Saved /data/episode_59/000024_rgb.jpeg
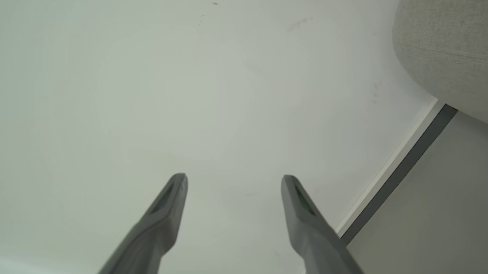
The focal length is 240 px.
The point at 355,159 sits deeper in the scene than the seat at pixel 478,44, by 40.5 cm.
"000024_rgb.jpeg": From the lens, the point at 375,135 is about 60.7 cm away.
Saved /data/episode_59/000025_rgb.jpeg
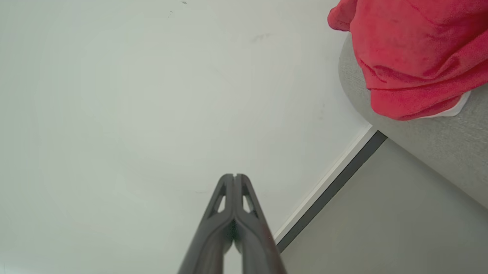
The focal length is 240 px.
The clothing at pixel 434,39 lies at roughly 17.5 cm from the camera.
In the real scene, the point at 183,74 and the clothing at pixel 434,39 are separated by 46.5 cm, point to point.
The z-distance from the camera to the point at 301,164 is 68.1 cm.
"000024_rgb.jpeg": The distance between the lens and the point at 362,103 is 57.4 cm.
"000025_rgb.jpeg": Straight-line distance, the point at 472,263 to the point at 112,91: 77.8 cm.
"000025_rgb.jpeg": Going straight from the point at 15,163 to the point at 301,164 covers 76.5 cm.
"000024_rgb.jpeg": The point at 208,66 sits 53.3 cm from the camera.
